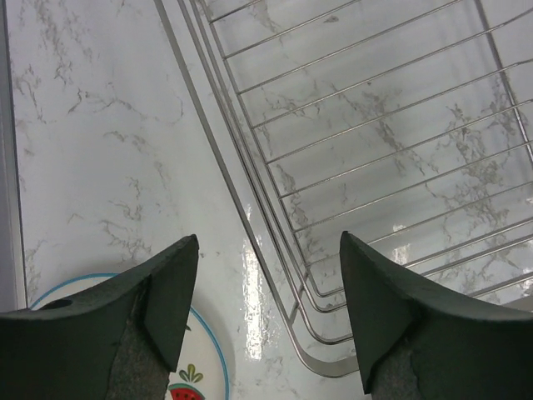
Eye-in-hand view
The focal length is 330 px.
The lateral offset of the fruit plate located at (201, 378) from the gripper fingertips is 63 millimeters to the left.
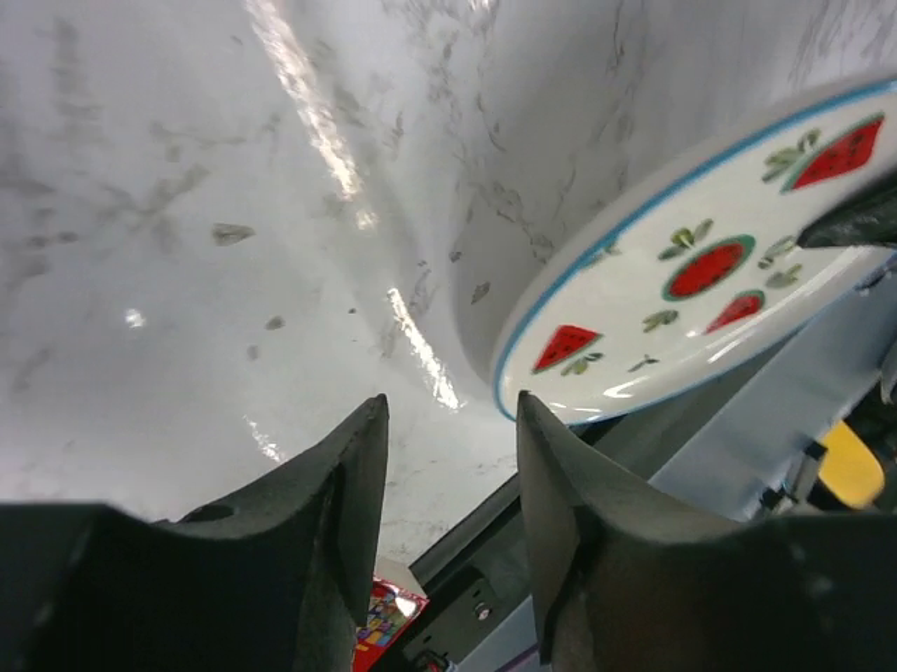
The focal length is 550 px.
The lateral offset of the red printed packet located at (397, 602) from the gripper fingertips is 28 millimeters to the left.
